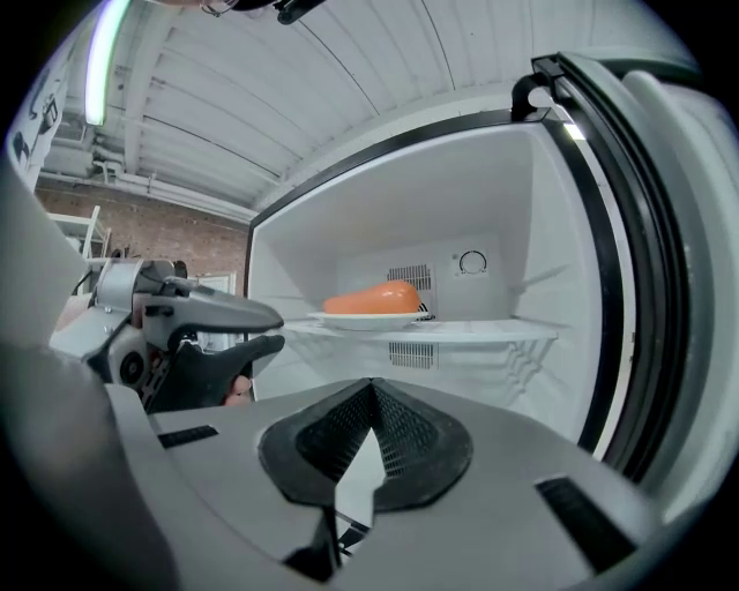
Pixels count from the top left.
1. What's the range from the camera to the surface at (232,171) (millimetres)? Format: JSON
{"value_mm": 1674}
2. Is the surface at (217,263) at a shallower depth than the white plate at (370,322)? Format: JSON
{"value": false}
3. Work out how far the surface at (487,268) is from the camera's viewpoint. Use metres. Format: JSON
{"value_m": 0.259}
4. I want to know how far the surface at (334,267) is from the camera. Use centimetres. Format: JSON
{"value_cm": 40.3}
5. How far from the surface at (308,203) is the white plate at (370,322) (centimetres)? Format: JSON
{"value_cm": 15.7}
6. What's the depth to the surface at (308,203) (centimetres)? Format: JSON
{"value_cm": 18.9}
